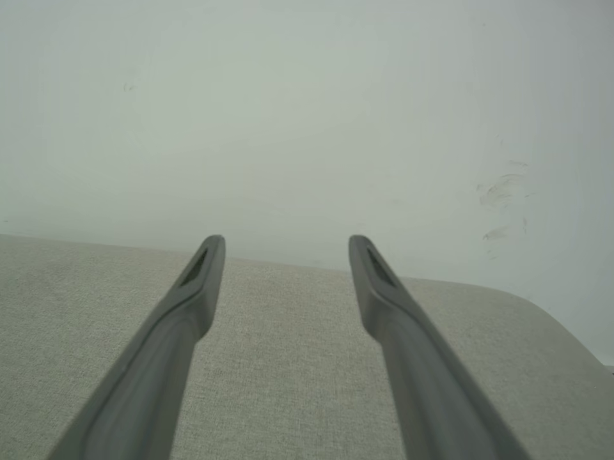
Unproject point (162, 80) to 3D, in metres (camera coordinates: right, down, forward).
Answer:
(-0.277, -0.287, 0.572)

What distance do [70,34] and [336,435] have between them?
0.78 m

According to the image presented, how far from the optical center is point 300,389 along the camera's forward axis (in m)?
0.27

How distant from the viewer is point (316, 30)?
542mm

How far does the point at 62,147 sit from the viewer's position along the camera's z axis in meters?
0.62

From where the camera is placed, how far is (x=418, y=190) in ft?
2.09

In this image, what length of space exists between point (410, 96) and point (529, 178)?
0.28 meters

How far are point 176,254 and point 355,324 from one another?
0.979 ft

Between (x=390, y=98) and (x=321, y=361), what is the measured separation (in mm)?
479

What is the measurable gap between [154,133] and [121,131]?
71mm

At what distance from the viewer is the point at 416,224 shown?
660 mm

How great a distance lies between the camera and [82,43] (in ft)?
1.81

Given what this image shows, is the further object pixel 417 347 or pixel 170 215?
pixel 170 215

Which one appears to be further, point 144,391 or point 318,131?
point 318,131

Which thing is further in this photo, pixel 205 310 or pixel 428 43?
pixel 428 43

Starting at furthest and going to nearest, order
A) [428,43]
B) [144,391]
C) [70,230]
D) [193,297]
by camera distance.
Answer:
[70,230] > [428,43] > [193,297] > [144,391]

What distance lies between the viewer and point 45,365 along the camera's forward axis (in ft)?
0.84

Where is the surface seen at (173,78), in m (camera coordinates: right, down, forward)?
(-0.254, -0.289, 0.571)

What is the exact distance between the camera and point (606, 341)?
760 mm

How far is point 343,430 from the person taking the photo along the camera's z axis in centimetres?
24.5

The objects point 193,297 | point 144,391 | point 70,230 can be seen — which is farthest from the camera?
point 70,230

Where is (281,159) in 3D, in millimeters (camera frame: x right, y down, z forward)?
(-51, -141, 619)

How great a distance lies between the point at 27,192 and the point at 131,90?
0.37 meters
